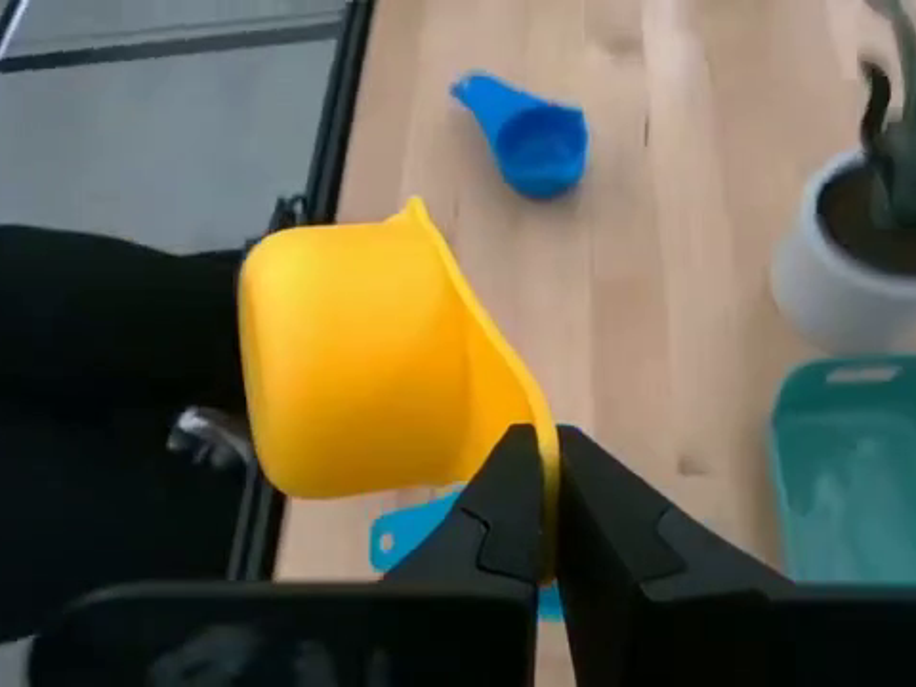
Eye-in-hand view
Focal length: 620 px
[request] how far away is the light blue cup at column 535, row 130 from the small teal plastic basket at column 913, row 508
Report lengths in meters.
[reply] 0.328 meters
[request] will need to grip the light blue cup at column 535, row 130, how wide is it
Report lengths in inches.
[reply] 2.3 inches
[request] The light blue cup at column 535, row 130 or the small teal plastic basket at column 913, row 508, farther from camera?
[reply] the light blue cup
